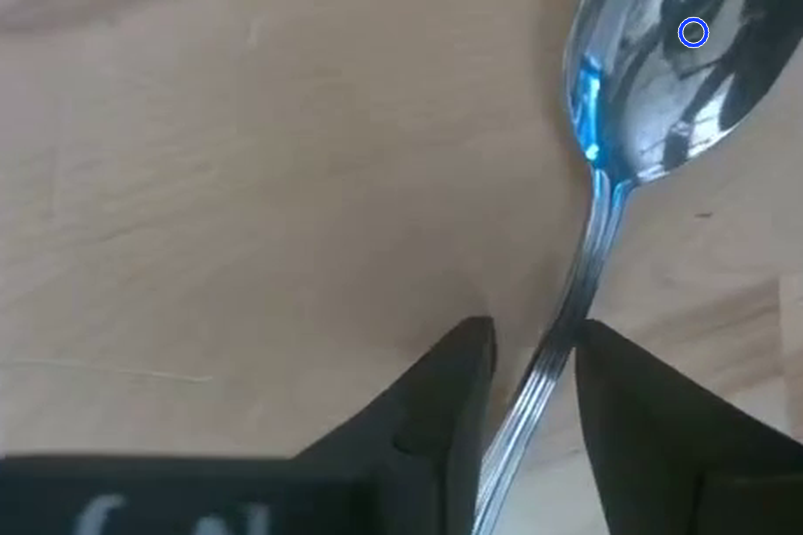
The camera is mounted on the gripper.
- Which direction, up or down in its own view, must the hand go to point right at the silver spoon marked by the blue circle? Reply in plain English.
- Needs to go up.
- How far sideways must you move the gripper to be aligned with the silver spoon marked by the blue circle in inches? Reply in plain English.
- From here, 0.9 inches right.
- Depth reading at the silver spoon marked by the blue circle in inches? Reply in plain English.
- Roughly 3.6 inches.
